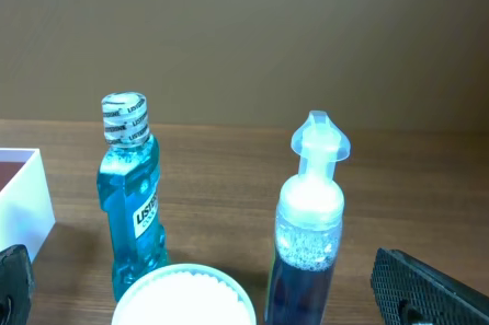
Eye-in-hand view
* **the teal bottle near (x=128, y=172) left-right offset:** Left 5.8 cm
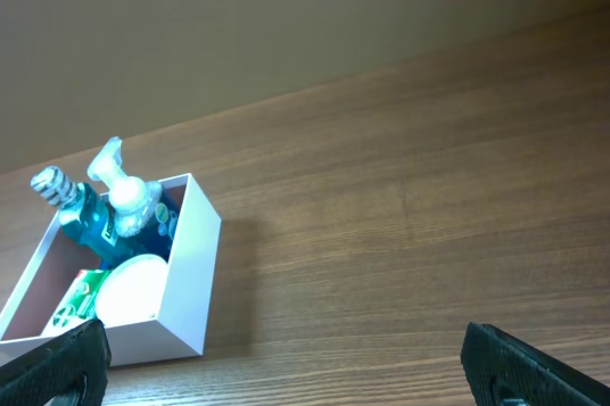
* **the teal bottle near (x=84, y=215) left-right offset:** Left 22.6 cm
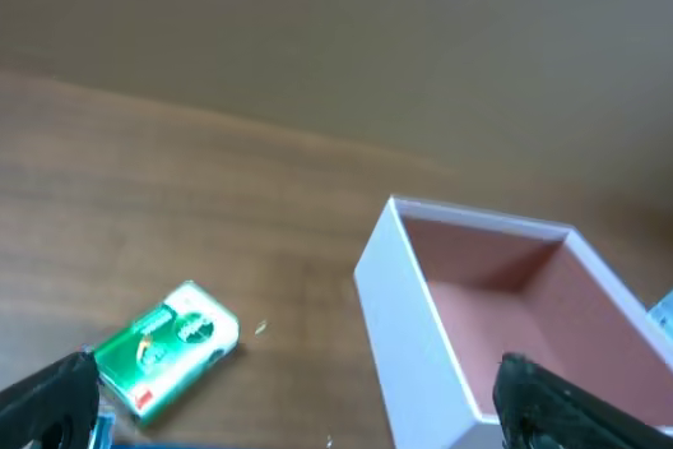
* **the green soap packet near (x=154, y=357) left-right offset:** Left 9.0 cm
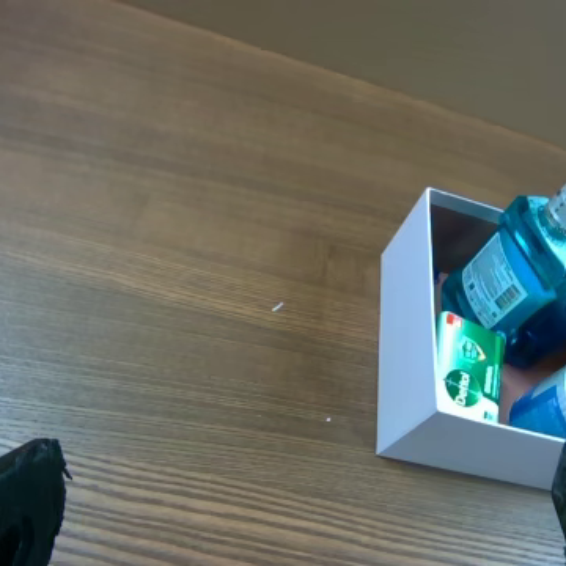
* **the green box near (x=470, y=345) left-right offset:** Right 11.8 cm
